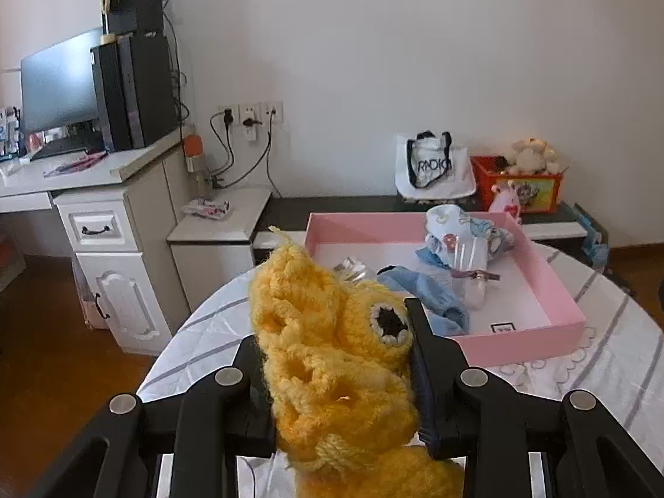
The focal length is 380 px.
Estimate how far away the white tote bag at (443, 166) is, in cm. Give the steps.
Real size ≈ 34.0 cm
Edge pixels: (395, 166), (471, 166)
Apparent size = 471 − 395 = 76 px
Depth = focal length × real size / apparent size = 380 × 34.0 / 76 = 170.0 cm
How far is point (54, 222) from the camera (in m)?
2.154
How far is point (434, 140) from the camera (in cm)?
162.7
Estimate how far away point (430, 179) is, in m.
1.643
